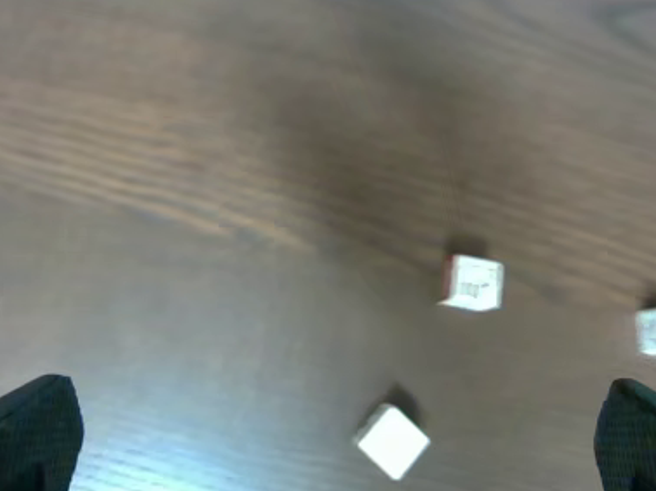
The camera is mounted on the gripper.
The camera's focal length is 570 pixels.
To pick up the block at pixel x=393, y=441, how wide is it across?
Looks like 3.5cm.

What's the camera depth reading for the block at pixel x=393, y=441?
33.4cm, roughly.

